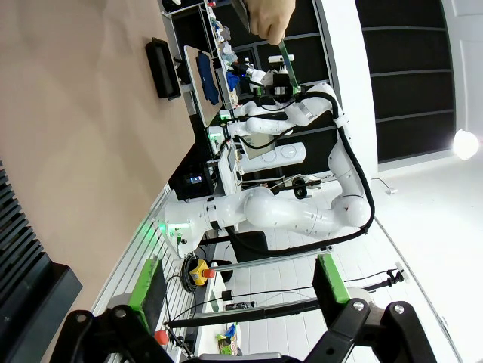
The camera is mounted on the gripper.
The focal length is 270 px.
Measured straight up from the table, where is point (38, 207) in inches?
0.0 inches
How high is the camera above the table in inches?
10.4 inches
